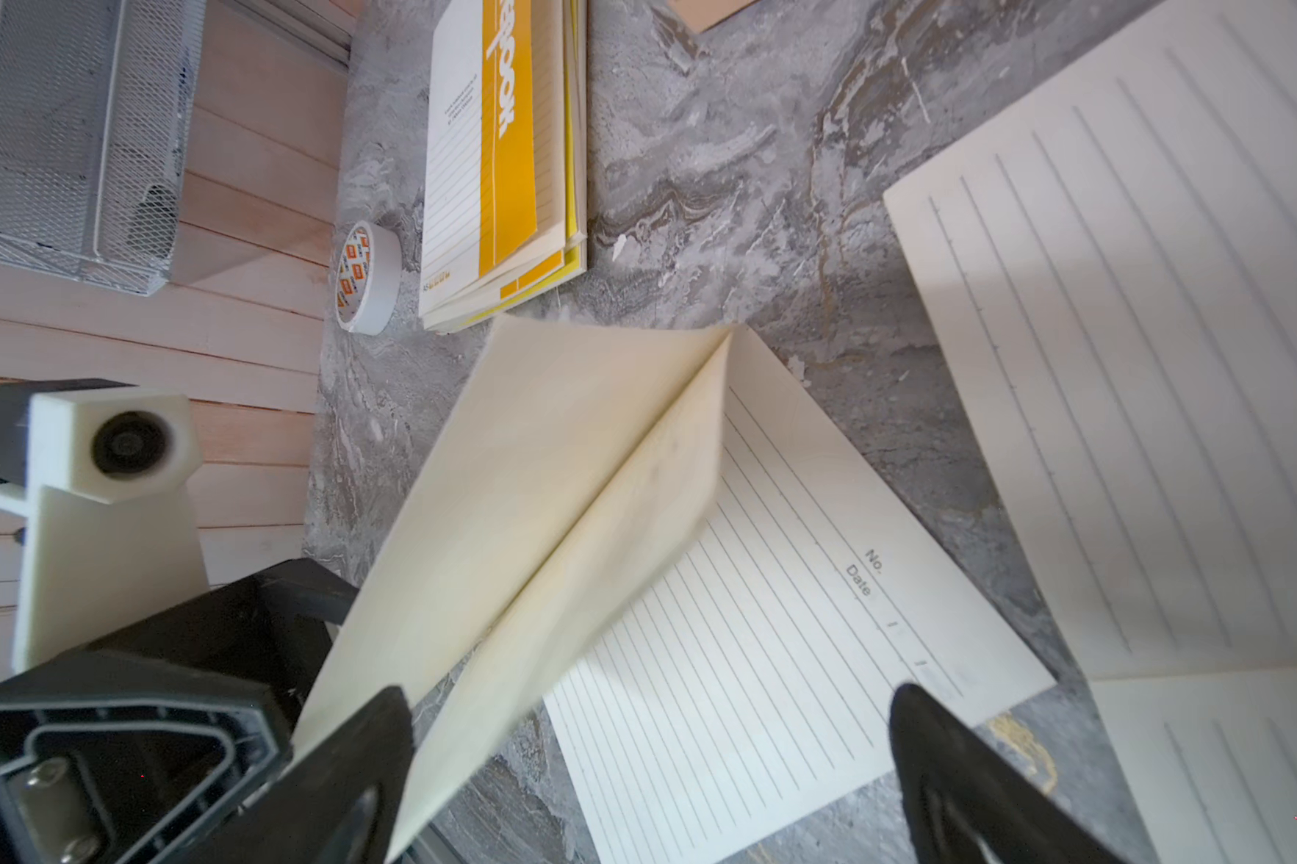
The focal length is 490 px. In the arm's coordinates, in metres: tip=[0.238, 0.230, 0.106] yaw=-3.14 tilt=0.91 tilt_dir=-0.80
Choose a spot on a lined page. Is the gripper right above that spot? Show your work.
Lined page: pixel (778, 613)
Spot straight below the gripper: (847, 630)
Error right in the picture ≈ -0.025 m
Error up in the picture ≈ 0.002 m
Picture right, in the arm's axes = (cos(yaw), sin(yaw)) = (cos(-3.14), sin(-3.14)) = (-1.000, -0.002)
Picture up, in the arm's axes = (-sin(yaw), cos(yaw)) = (0.002, -1.000)
Move = error right · picture right + error up · picture up = -0.025 · (-1.000, -0.002) + 0.002 · (0.002, -1.000) = (0.025, -0.002) m
Target = tip + move = (0.238, 0.230) + (0.025, -0.002) = (0.263, 0.228) m
Distance to move = √(0.025² + (-0.002)²) = 0.025 m
Lined up (within 0.02 m)? 0.025 ≥ 0.02, so no
